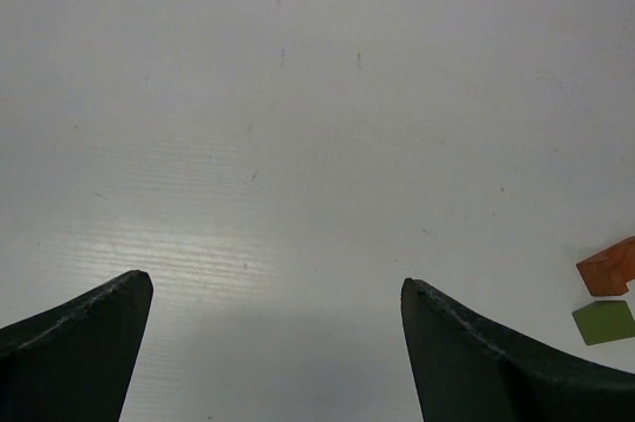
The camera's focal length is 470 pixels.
gap fingertips the olive green block at pixel [604, 321] = 33.6cm.
